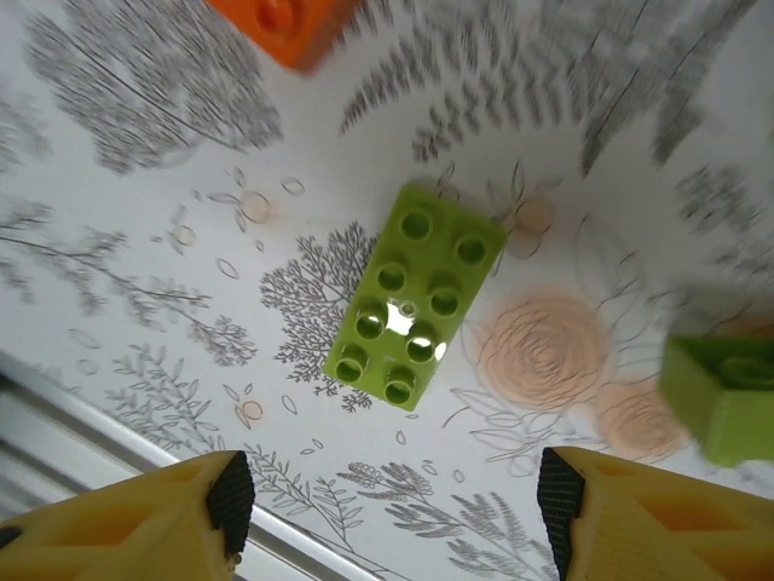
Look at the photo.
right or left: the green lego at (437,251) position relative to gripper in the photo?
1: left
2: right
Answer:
2: right
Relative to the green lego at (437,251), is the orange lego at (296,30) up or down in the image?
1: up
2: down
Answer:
1: up
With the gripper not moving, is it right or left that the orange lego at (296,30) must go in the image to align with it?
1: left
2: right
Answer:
2: right
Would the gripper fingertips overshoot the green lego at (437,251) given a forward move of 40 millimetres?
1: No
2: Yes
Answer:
1: No
